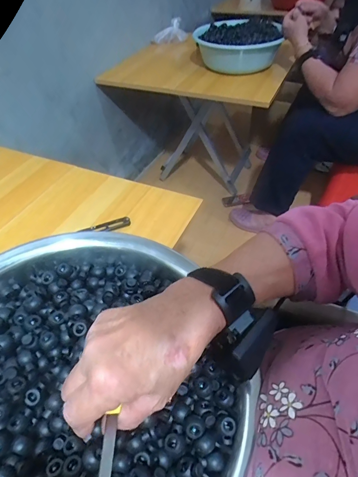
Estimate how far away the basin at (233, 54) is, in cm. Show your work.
Edges: (193, 39), (284, 39)
Actual size ~ 30.5 cm
Apparent size = 284 - 193 = 91 px
Focal length ~ 310 px
Distance = focal length * actual size / apparent size = 310 * 30.5 / 91 = 103.9 cm
